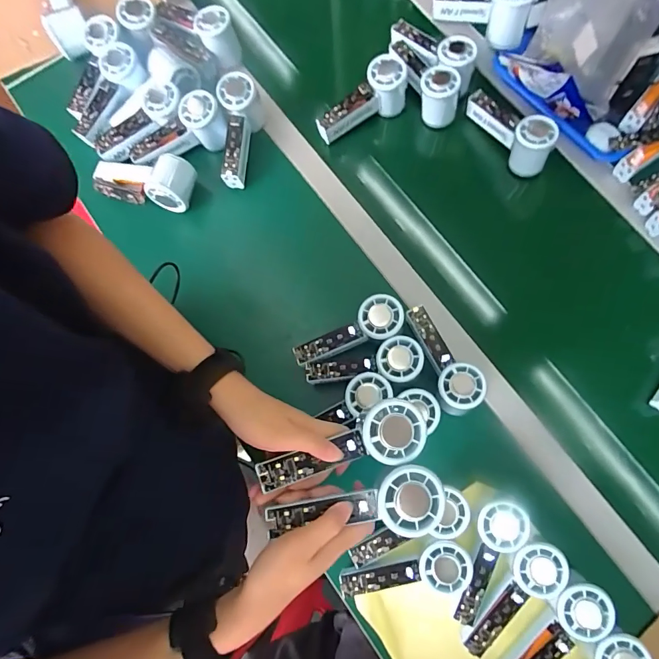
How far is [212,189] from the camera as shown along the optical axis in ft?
2.149

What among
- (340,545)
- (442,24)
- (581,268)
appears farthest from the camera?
(581,268)

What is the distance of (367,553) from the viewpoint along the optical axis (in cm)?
43.5

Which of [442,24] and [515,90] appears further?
[442,24]

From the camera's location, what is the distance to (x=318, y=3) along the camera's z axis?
1.328 metres

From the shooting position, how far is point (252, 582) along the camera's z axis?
0.287 meters

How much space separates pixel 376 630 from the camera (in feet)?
1.390

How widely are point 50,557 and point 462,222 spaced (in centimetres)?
98.2

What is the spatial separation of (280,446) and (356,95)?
53.8cm

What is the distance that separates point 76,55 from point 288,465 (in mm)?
745

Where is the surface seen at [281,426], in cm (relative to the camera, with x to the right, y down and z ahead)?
(-3.9, 8.6, 33.7)

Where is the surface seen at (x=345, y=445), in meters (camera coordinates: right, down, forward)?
(0.016, 0.105, 0.340)

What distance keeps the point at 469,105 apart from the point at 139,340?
57.7cm

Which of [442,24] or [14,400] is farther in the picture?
[442,24]

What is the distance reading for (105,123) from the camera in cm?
67.5

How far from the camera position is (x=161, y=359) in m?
0.346

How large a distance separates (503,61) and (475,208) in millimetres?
380

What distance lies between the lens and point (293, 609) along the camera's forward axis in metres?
0.966

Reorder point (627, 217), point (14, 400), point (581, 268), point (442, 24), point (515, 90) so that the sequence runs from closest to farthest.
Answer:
1. point (14, 400)
2. point (627, 217)
3. point (515, 90)
4. point (442, 24)
5. point (581, 268)

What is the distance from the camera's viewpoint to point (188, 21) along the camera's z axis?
68.6 centimetres

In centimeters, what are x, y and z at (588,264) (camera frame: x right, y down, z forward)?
(51.3, -12.3, 73.8)

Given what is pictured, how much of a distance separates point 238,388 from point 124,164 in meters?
0.470
